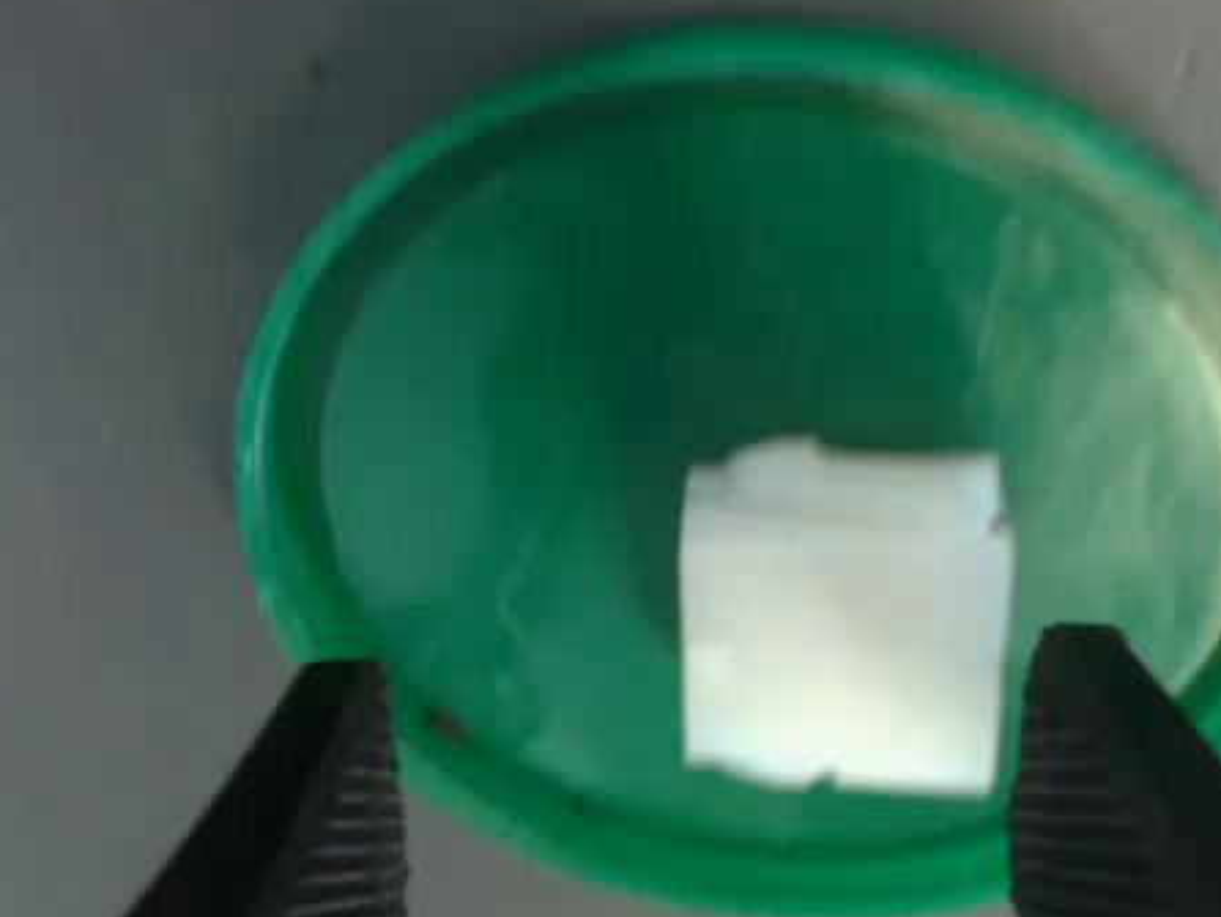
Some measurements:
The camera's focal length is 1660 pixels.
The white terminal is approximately 3 centimeters in width.
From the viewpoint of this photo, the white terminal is 14 centimeters away.
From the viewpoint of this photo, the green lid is 14 centimeters away.
